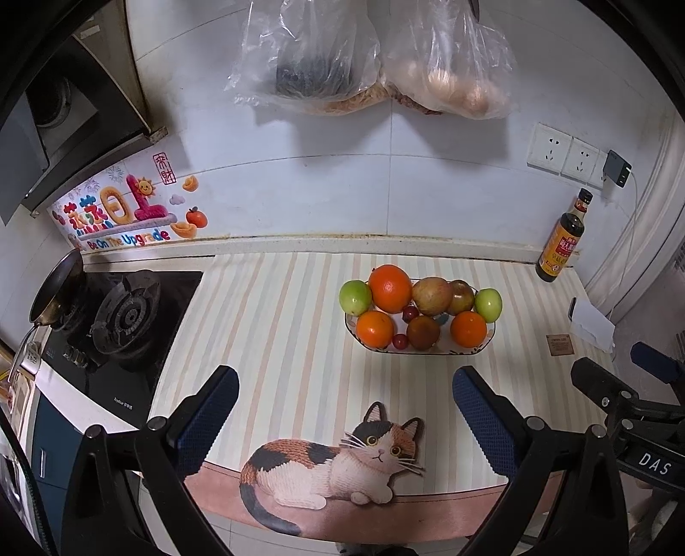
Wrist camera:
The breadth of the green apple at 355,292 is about fifty-four millimetres.
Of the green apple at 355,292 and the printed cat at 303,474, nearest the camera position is the printed cat.
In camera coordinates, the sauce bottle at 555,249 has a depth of four hundred forty-three millimetres.
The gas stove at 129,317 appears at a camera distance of four hundred ninety-two millimetres.
